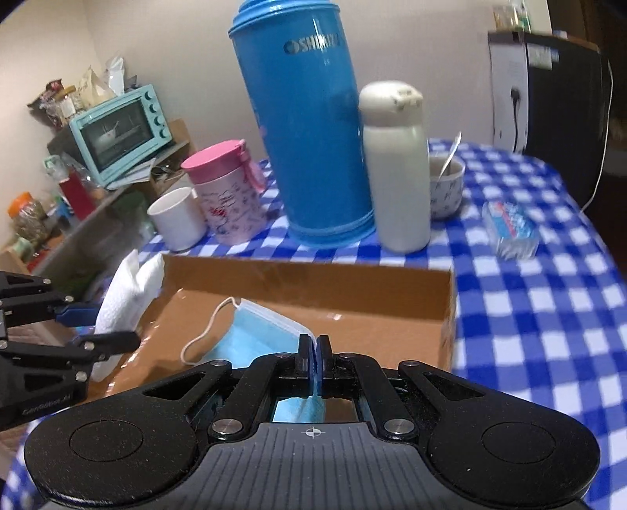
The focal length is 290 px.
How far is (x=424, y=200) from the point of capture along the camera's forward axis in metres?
0.29

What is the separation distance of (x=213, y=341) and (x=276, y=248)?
0.519 ft

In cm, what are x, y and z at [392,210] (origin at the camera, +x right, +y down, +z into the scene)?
(8.7, -6.6, 30.5)

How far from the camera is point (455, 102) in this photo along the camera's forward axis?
791 mm

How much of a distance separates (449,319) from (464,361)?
0.07m

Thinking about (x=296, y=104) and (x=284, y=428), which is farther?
(x=296, y=104)

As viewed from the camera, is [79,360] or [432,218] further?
[432,218]

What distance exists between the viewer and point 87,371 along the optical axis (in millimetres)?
127

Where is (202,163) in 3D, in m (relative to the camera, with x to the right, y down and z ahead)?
(-0.144, -0.141, 0.346)

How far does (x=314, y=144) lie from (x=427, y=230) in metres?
0.16

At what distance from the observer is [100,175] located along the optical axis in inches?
31.04

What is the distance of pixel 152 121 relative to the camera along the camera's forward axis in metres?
0.97

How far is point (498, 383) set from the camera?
7.47 inches

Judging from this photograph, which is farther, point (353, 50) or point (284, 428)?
point (353, 50)

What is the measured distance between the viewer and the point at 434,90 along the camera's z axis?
0.79 meters

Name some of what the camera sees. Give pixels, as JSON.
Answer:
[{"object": "blue face mask", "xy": [251, 341]}]

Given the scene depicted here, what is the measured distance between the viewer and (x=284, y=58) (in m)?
0.23

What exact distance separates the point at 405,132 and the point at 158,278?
24.4 cm
